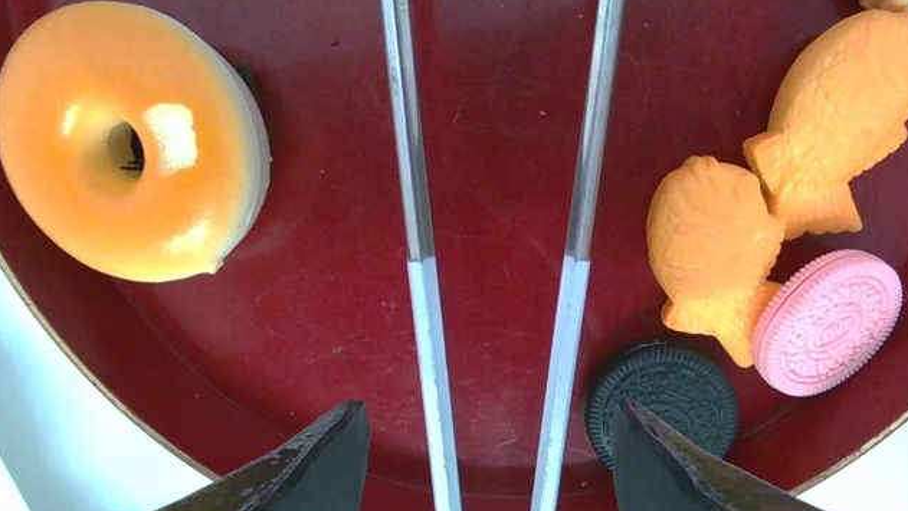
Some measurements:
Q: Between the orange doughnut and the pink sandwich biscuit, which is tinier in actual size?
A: pink sandwich biscuit
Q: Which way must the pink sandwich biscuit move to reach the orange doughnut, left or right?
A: left
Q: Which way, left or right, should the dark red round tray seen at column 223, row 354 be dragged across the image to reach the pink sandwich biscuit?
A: right
